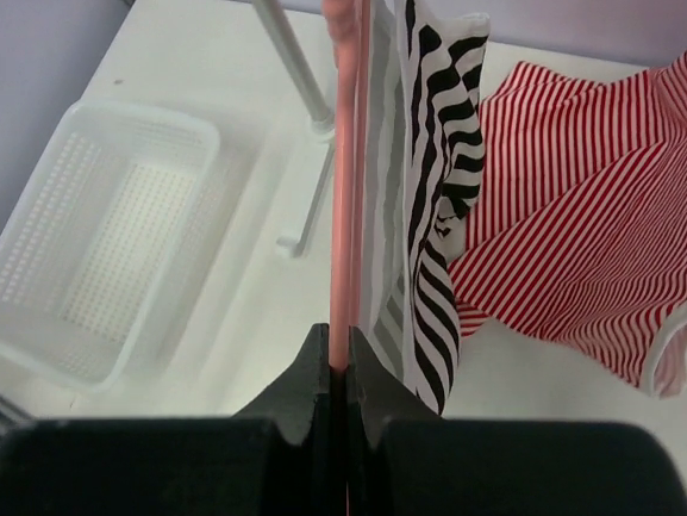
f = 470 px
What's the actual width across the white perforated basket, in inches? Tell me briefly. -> Side to side, the width of the white perforated basket is about 10.4 inches.
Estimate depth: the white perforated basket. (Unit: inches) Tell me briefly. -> The white perforated basket sits 26.6 inches from the camera.
